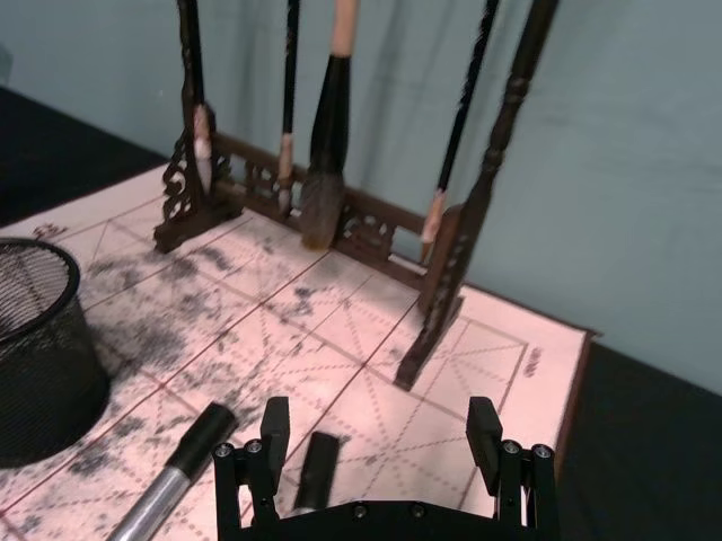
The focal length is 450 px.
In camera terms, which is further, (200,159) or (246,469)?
(200,159)

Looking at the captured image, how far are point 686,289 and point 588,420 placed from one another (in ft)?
0.435

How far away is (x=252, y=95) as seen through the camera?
1.488ft

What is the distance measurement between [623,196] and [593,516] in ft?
0.723

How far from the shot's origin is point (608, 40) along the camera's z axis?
290mm

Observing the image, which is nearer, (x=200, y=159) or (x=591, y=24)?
(x=591, y=24)

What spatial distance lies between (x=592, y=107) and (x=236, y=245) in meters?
0.316

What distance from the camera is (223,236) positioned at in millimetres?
431

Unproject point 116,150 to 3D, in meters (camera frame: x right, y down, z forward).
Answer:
(-0.297, -0.148, 0.542)

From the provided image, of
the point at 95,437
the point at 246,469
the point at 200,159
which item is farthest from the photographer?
the point at 200,159

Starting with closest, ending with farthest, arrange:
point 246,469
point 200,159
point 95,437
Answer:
point 246,469 < point 95,437 < point 200,159

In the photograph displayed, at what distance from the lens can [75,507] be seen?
229mm

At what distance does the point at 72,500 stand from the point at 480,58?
311 mm

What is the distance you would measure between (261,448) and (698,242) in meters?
0.340

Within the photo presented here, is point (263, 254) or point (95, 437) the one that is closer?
point (95, 437)

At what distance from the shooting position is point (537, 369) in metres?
0.341

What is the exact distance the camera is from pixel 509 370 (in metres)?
0.337

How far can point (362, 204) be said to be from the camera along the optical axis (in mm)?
317

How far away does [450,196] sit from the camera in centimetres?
40.0

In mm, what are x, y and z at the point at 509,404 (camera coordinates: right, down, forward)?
(107, 94, 312)

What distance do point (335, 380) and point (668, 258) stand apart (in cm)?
26.6

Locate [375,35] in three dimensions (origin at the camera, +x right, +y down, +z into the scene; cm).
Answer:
(1.4, -19.4, 36.3)

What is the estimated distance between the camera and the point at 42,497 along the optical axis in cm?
23.1
